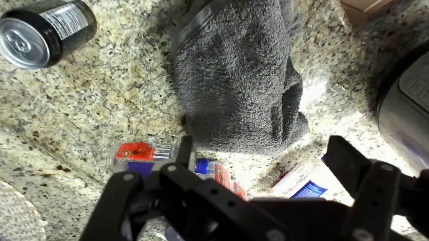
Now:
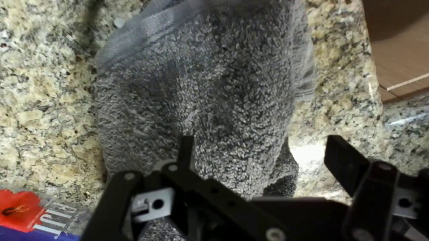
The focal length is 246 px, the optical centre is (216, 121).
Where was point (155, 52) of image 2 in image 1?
[206, 32]
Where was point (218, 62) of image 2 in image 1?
[242, 28]
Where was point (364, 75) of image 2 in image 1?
[333, 9]
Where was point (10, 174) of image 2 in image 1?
[124, 134]
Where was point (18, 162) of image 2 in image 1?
[128, 125]
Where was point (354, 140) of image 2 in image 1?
[337, 53]
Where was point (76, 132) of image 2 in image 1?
[160, 96]
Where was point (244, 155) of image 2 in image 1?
[267, 73]
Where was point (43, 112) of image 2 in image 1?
[139, 88]
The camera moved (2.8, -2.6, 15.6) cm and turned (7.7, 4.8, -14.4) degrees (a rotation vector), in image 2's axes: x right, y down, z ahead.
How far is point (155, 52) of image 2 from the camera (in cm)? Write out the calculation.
In image 1: (206, 32)
Lens distortion: small
Corrected for the turn = (206, 32) rotated by (-7.7, -4.8, 14.4) degrees = (204, 65)
Parallax in x = 204 - 155 = 49 px
Pixels from centre = 204 - 216 = -12 px
Depth = (focal length * move right - pixels from centre * move ahead) / parallax = (246 * 2.8 - (-12) * 15.6) / 49 = (688.8 - (-187.2)) / 49 = 876 / 49 = 17.9 cm
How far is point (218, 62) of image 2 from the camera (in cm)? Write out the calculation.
In image 1: (242, 28)
Lens distortion: small
Corrected for the turn = (242, 28) rotated by (-7.7, -4.8, 14.4) degrees = (238, 71)
Parallax in x = 238 - 218 = 20 px
Pixels from centre = 238 - 216 = 22 px
Depth = (focal length * move right - pixels from centre * move ahead) / parallax = (246 * 2.8 - 22 * 15.6) / 20 = (688.8 - 343.2) / 20 = 345.6 / 20 = 17.3 cm
